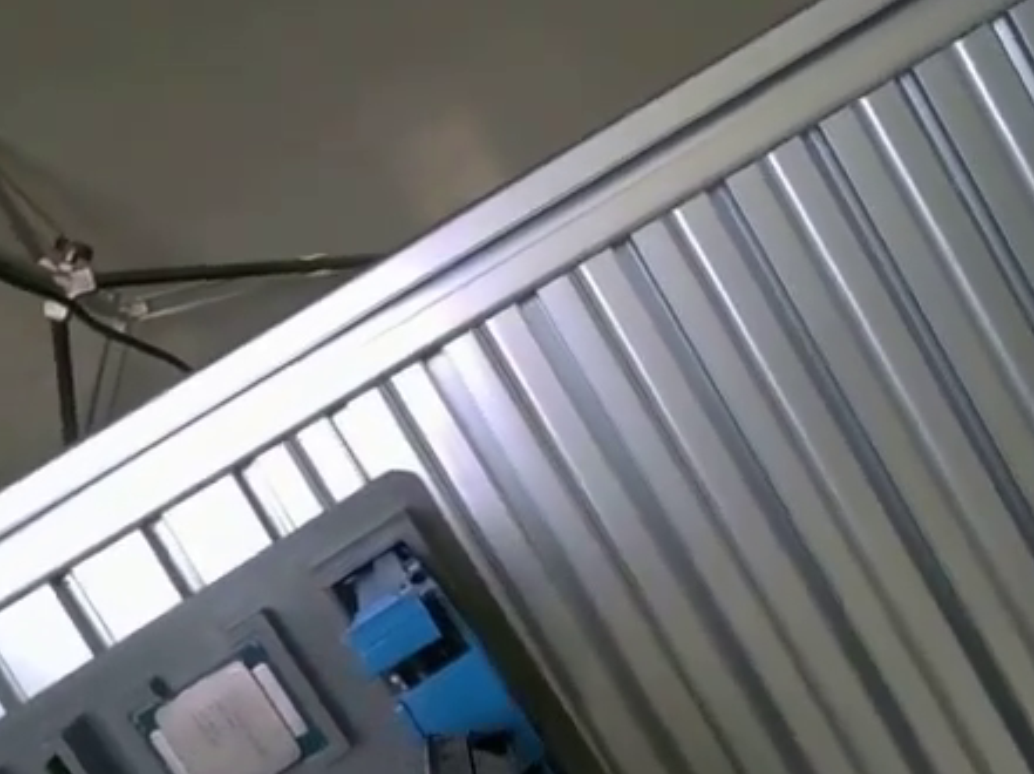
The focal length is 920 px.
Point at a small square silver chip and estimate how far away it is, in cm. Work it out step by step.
Pixel: (233, 730)
Endpoints: (169, 769), (287, 691)
Span in pixels = sqrt((287 - 169)^2 + (769 - 691)^2) = 141 px
Actual span ≈ 5.0 cm
Depth = focal length * actual span / span in pixels = 920 * 5.0 / 141 = 32.6 cm
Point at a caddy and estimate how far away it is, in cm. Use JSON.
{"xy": [418, 646], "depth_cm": 17.5}
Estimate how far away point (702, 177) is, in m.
0.34
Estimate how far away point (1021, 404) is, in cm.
34.0
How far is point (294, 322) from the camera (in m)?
0.34
